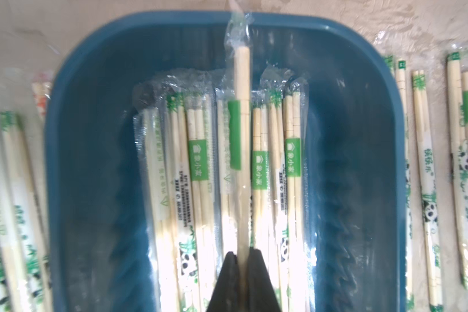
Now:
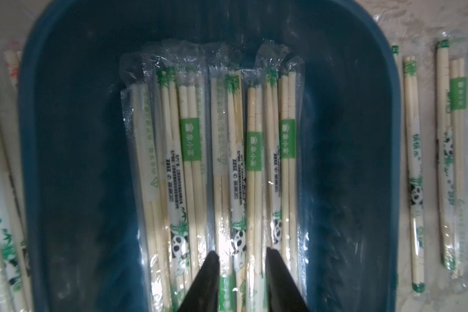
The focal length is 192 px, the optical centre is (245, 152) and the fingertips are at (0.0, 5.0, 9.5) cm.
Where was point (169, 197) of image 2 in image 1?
[178, 216]
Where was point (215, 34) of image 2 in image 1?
[221, 61]
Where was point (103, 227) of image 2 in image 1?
[117, 246]
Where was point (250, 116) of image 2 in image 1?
[256, 135]
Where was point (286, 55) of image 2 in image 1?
[289, 77]
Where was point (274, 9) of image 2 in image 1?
[276, 39]
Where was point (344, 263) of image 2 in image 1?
[354, 285]
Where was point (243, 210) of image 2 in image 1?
[250, 228]
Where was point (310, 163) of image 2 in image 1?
[316, 180]
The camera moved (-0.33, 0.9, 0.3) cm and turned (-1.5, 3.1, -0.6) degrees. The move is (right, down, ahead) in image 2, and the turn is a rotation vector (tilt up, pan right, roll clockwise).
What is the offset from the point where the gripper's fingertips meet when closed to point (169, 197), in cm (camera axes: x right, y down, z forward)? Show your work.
Match in image 1: (178, 216)
Lens distortion: small, but non-square pixels can throw off triangulation
Depth by eye ≈ 12.1 cm
Right of the camera ≈ -4.8 cm
Down from the camera ≈ 2.6 cm
Offset = (right, down, depth) − fingertips = (-4.8, 2.6, 12.1) − (0.0, 5.0, 9.5) = (-4.8, -2.4, 2.6) cm
Between the fingers? no
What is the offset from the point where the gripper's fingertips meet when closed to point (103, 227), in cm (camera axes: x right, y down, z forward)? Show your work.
Match in image 1: (117, 246)
Lens distortion: small
Without the rotation = (117, 246) rotated by (1.5, -3.1, 0.6) degrees = (102, 242)
Shift in y = 242 − 227 = 15 px
Pixels from centre = 242 − 152 = 90 px
Depth = (focal length × move down − pixels from centre × move ahead) / shift = (192 × 0.9 − 90 × 0.3) / 15 = (172.8 − 27) / 15 = 145.8 / 15 = 9.7 cm
Right of the camera ≈ -7.2 cm
Down from the camera ≈ 3.6 cm
Offset = (right, down, depth) − fingertips = (-7.2, 3.6, 9.7) − (0.0, 5.0, 9.5) = (-7.2, -1.4, 0.2) cm
Between the fingers? no
